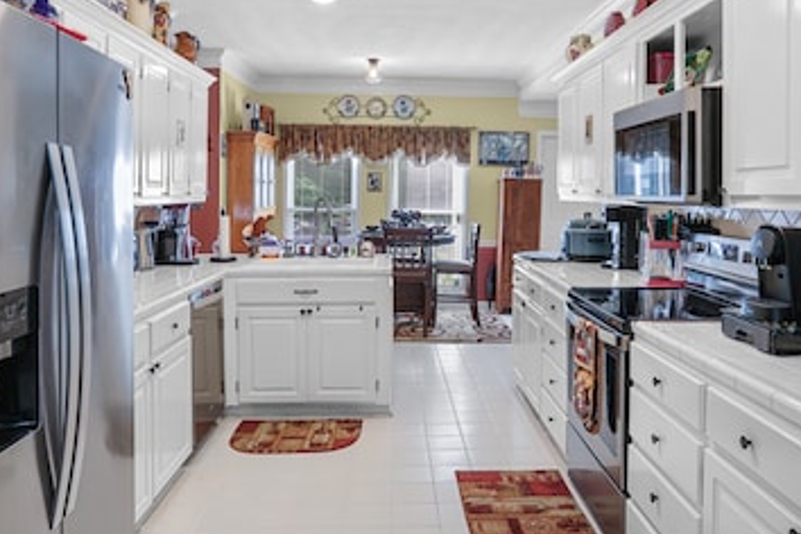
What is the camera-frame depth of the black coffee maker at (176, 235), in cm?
415.8
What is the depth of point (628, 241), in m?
3.896
